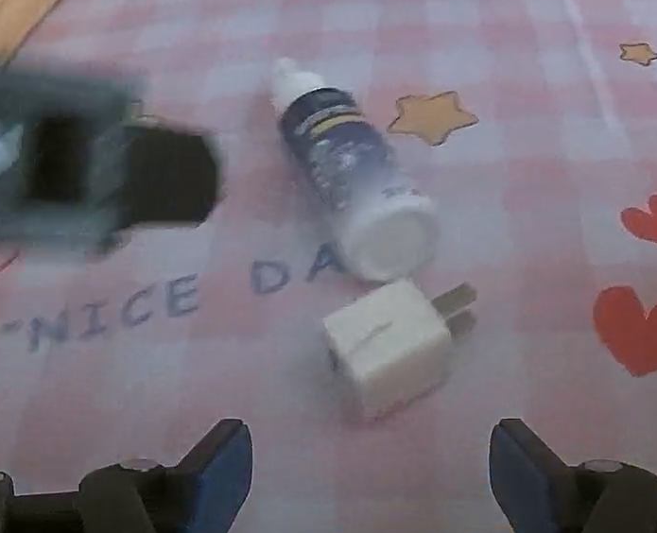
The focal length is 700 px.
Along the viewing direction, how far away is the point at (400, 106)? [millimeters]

297 mm

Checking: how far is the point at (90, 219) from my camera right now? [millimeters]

68 mm

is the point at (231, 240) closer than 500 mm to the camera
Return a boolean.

true

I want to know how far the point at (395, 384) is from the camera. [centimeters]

19.2 cm

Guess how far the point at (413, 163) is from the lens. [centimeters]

27.2 cm

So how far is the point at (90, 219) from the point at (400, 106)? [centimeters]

24.4 cm

